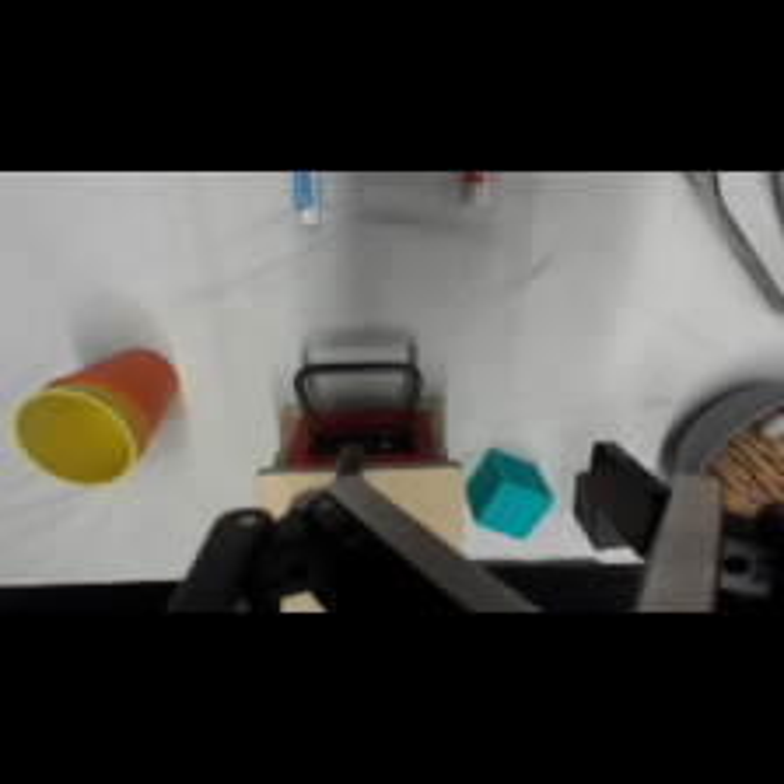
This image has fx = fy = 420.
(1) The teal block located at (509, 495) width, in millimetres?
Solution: 73
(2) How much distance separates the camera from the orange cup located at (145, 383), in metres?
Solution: 0.334
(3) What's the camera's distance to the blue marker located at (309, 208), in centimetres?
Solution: 31.8
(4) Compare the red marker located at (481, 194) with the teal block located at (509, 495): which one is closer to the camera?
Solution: red marker
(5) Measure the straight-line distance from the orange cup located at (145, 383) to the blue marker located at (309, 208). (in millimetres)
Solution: 188
